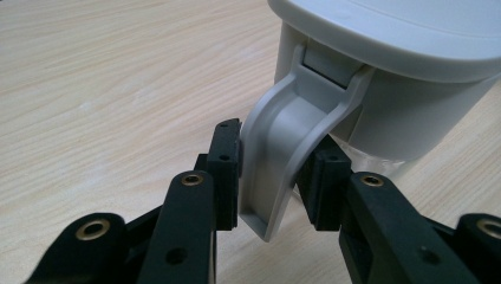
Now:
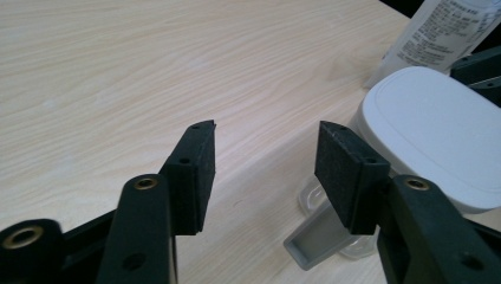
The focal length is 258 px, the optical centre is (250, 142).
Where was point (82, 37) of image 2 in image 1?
[124, 35]
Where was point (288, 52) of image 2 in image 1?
hidden
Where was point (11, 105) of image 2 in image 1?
[49, 110]
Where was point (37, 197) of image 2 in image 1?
[61, 214]
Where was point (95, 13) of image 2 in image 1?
[139, 11]
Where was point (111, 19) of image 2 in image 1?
[155, 15]
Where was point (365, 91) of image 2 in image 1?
hidden
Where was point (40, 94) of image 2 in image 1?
[78, 96]
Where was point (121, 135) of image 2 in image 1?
[158, 139]
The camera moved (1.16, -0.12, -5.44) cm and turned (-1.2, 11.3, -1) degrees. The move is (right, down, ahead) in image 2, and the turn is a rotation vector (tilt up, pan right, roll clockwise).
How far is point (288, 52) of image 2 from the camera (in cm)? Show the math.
In image 1: hidden, so can't triangulate
Estimated depth ≈ 34.1 cm
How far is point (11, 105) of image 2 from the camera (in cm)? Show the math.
In image 1: (49, 110)
Lens distortion: small
Corrected for the turn = (49, 110) rotated by (1.2, -11.3, 1) degrees = (-49, 92)
Shift in x = -49 − 11 = -60 px
Pixels from centre = -49 − 250 = -299 px
Depth = (focal length × move right − pixels from centre × move ahead) / shift = (258 × 1.16 − (-299) × (-5.44)) / (-60) = (299.28 − 1626.56) / (-60) = -1327.28 / (-60) = 22.1 cm
